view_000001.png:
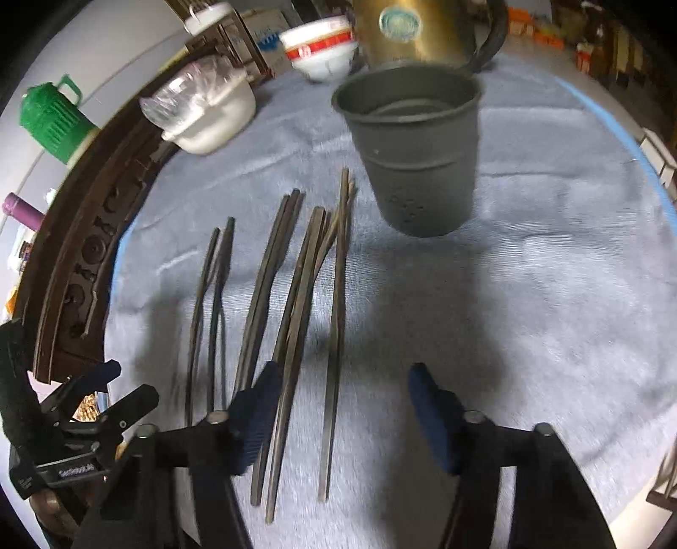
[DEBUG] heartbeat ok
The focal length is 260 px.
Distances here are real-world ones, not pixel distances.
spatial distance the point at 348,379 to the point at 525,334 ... 11.8 centimetres
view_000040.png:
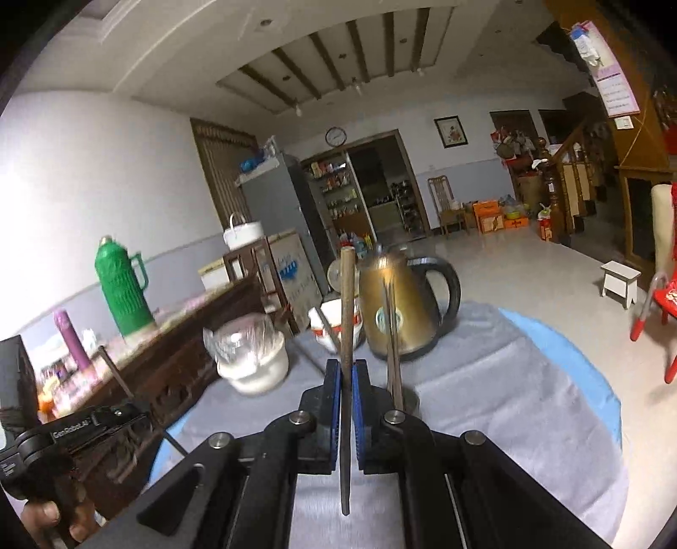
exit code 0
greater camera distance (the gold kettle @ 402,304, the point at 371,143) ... The point at 371,143
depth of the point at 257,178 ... 269.6 centimetres
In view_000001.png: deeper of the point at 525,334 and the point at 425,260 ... The point at 425,260
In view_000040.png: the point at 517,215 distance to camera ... 326.3 centimetres
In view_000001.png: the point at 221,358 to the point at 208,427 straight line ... 14.4 centimetres
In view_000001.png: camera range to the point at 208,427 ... 6.8 centimetres
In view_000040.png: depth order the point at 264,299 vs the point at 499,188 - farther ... The point at 499,188
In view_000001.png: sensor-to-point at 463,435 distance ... 6.8 centimetres
